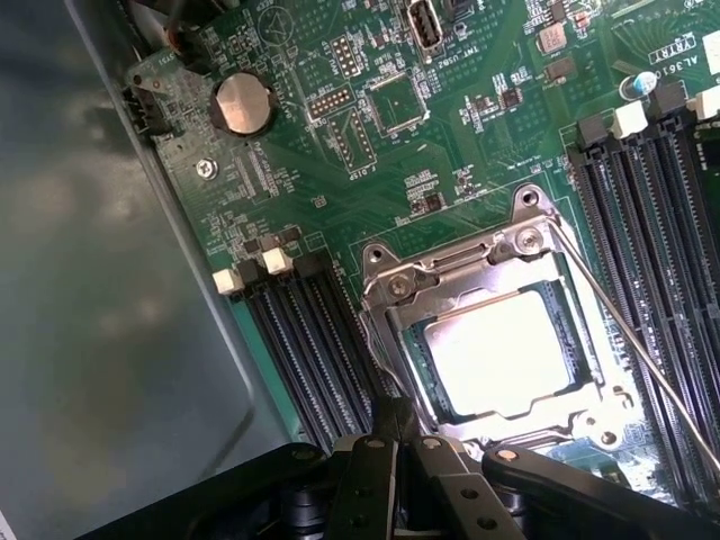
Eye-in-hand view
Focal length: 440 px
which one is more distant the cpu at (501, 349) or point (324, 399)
point (324, 399)

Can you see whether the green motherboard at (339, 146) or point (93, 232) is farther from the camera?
the green motherboard at (339, 146)

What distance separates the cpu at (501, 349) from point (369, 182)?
7.4 cm

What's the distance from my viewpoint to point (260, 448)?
16.9 cm

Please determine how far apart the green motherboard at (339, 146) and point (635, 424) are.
14.7 cm

